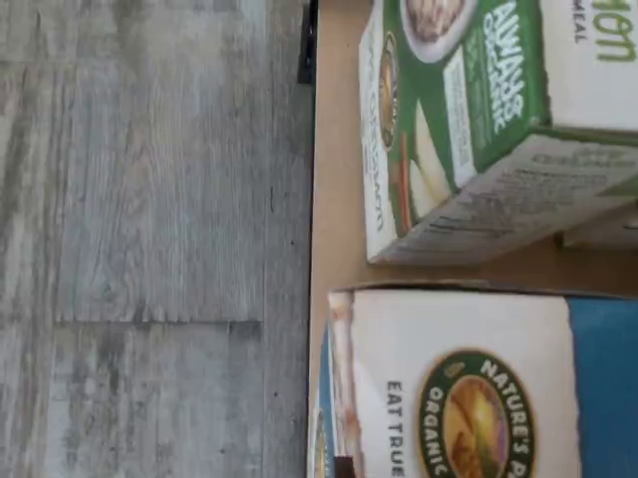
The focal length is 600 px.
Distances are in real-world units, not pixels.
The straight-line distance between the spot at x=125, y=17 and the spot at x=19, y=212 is 0.16 m.
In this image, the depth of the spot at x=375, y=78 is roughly 0.28 m.
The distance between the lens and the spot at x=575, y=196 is 0.18 m.
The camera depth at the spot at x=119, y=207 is 0.40 m.
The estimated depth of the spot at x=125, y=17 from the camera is 0.43 m.
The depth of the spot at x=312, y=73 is 0.38 m.
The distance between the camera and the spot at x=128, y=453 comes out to 0.37 m.
